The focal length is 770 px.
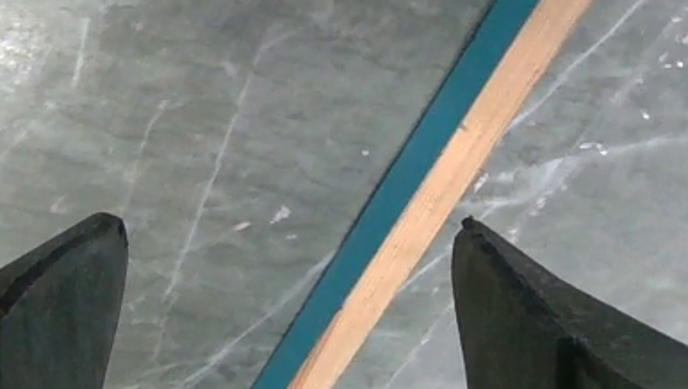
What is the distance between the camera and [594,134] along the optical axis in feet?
0.859

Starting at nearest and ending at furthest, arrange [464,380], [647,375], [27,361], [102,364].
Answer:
[647,375]
[27,361]
[102,364]
[464,380]

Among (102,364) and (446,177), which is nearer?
(102,364)

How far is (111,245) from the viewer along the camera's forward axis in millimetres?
138

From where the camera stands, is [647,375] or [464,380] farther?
[464,380]

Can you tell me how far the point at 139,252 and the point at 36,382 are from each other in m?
0.143

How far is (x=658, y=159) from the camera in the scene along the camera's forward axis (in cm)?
27.4

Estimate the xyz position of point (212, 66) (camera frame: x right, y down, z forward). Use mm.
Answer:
(-38, -37, 218)

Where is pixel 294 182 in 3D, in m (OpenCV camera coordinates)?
(-0.016, -0.004, 0.244)

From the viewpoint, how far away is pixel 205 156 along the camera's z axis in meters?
0.232

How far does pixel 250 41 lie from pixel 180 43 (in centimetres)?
2.0

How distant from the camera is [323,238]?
25.8cm

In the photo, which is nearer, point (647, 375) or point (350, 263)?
point (647, 375)

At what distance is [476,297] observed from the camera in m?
0.127

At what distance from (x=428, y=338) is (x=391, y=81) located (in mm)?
107

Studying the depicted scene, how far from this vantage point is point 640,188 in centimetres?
27.9

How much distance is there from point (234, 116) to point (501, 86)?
0.262 ft

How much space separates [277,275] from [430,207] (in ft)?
0.186

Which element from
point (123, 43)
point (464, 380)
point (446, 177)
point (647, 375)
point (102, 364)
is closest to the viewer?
point (647, 375)

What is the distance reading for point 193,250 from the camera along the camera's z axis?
0.248 metres

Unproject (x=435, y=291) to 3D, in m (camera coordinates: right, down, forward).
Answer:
(0.033, 0.034, 0.281)

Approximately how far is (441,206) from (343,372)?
0.082 metres

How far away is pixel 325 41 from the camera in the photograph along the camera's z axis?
8.72 inches
